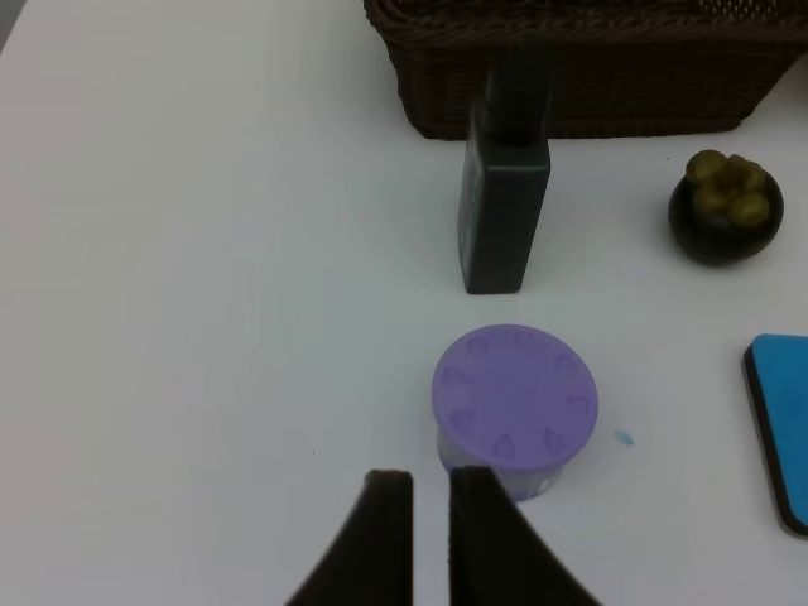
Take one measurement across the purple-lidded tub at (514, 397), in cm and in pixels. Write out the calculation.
Actual span ≈ 7.4 cm
Edge pixels: (435, 374), (586, 440)
Apparent span = √((586 − 435)² + (440 − 374)²) = 165 px
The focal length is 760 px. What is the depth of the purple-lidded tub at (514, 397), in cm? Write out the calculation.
Distance from the camera = focal length × actual span ÷ apparent span = 760 × 7.4 ÷ 165 = 34.1 cm
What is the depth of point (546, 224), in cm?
48.5
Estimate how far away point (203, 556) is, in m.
0.36
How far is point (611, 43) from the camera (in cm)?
43.7
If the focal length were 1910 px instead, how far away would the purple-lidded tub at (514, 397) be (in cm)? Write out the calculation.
Distance from the camera = focal length × actual span ÷ apparent span = 1910 × 7.4 ÷ 165 = 85.7 cm
